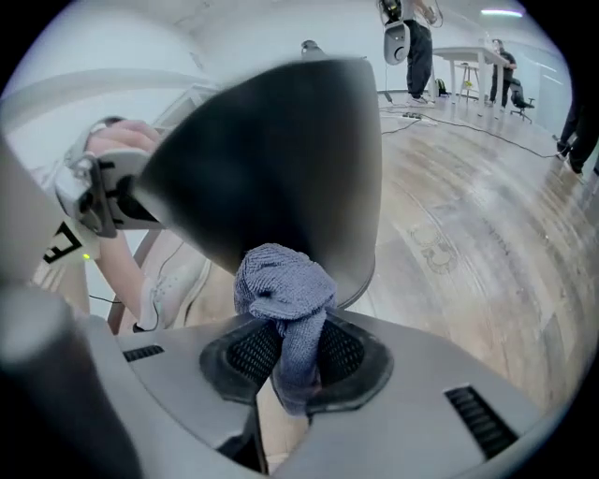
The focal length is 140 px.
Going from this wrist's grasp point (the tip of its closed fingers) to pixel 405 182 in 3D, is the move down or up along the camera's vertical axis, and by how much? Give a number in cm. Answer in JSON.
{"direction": "up", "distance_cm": 20.2}

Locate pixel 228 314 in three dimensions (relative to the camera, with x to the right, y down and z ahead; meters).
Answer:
(-0.147, 0.167, 0.268)

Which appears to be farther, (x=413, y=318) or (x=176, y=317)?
(x=176, y=317)

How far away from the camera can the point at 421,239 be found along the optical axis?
0.217 metres

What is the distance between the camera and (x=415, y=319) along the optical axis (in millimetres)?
153

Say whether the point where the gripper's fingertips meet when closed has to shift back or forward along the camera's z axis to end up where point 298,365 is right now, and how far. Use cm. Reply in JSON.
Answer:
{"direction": "back", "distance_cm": 2.9}

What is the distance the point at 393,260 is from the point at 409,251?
0.121 feet

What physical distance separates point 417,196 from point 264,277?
0.384 metres

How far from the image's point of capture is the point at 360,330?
2.51 inches

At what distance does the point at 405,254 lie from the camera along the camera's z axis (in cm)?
21.5

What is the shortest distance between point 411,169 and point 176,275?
2.387 feet

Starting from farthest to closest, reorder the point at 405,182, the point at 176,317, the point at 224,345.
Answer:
the point at 405,182 > the point at 176,317 > the point at 224,345

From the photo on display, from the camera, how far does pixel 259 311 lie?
0.081 meters

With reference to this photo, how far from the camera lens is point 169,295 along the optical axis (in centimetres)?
25.8

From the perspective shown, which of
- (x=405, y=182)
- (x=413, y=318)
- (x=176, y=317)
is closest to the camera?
(x=413, y=318)

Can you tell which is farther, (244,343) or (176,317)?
(176,317)

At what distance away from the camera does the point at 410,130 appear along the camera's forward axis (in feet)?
1.669

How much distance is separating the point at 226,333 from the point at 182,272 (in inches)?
14.63

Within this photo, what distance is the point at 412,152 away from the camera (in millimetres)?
385

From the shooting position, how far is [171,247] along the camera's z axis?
0.474 m

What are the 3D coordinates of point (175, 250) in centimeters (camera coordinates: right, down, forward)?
(-46.7, 4.8, 44.7)

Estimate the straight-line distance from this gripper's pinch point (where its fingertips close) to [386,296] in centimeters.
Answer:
17.3

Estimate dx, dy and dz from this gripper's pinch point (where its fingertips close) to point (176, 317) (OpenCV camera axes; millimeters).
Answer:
(-295, 148, 157)

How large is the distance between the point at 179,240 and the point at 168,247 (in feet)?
0.269

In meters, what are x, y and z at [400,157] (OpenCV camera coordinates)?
(0.359, -0.279, 0.389)

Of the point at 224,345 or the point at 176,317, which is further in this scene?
the point at 176,317

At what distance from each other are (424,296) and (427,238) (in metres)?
0.114
